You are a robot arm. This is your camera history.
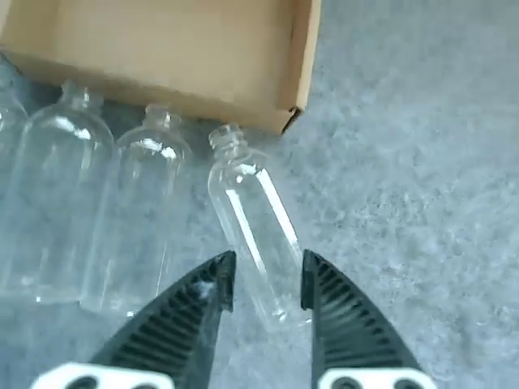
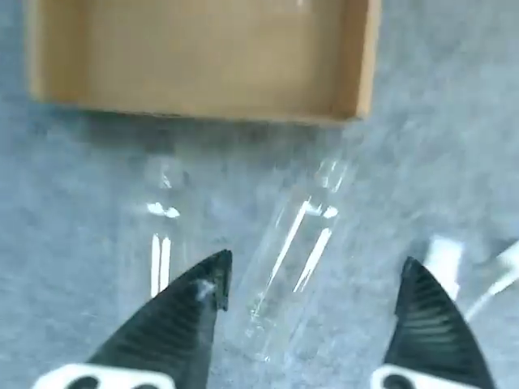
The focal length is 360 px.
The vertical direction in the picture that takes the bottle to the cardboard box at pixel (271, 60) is up.
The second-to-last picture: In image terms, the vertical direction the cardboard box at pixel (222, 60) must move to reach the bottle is down.
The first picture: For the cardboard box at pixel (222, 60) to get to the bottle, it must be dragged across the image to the left.
